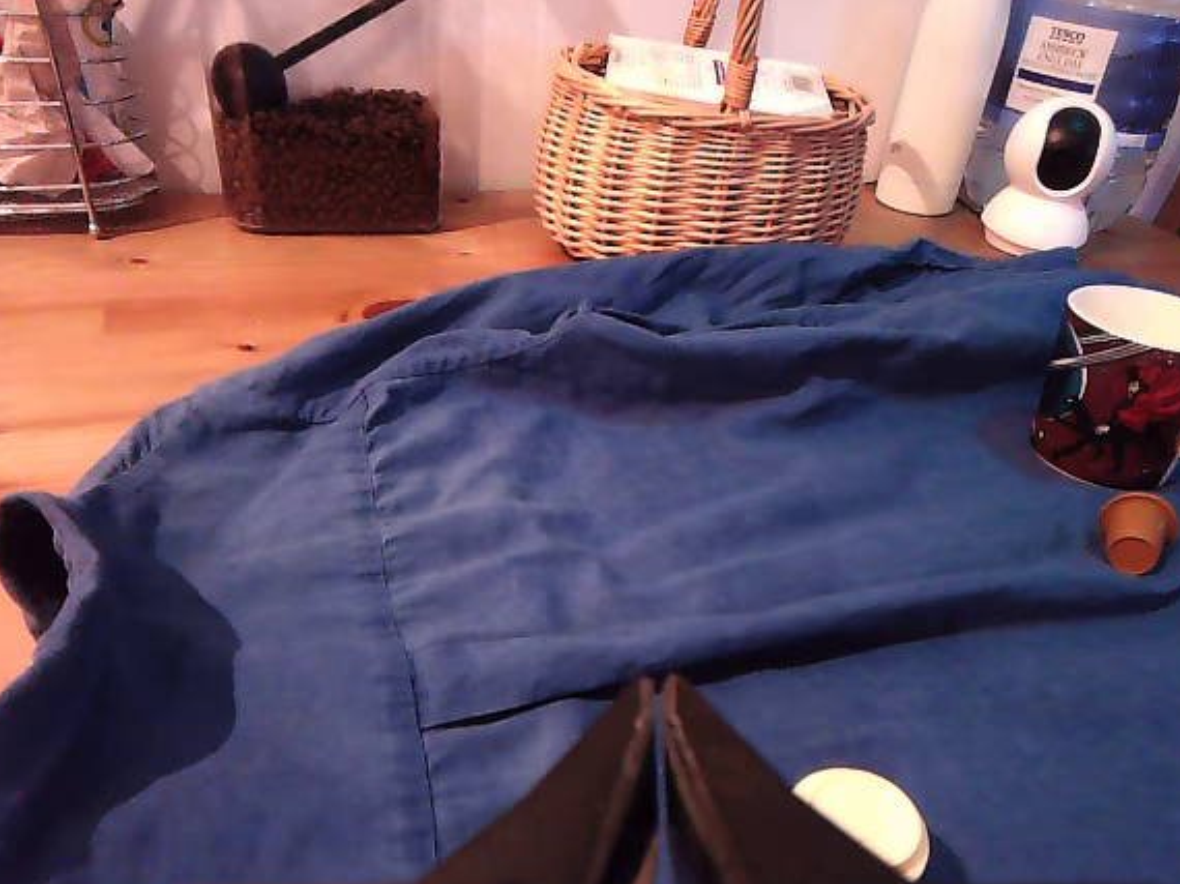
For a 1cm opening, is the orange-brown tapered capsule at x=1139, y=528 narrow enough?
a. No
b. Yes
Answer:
a. No
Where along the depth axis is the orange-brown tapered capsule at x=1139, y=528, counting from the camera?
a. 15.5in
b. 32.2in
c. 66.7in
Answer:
a. 15.5in
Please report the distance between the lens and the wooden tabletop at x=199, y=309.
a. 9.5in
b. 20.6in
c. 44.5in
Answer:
b. 20.6in
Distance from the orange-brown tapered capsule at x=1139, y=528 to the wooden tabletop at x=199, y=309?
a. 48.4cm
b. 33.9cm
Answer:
a. 48.4cm
